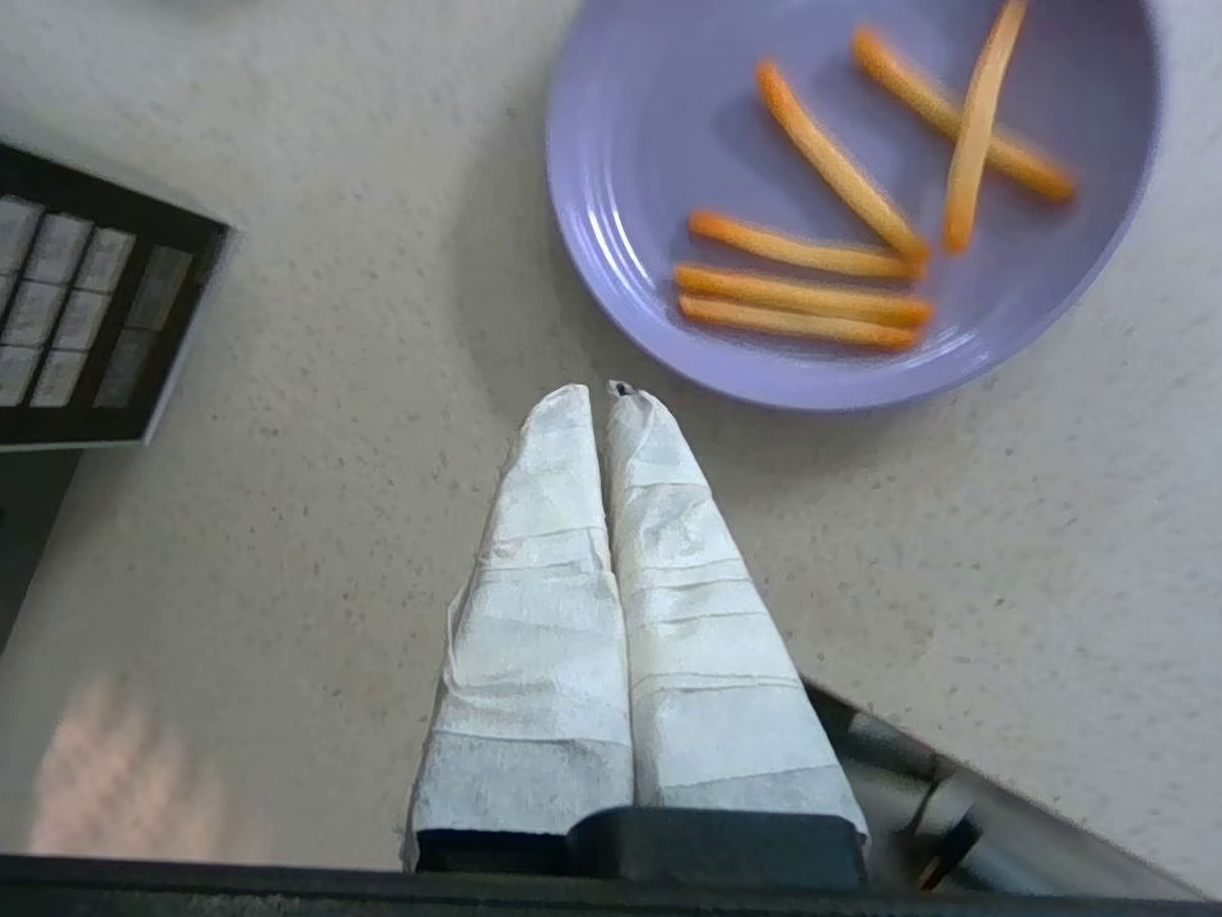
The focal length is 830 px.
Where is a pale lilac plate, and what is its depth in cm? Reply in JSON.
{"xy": [667, 144], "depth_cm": 30.4}
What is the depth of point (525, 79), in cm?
31.4
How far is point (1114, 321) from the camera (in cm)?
28.3
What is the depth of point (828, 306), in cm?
29.2
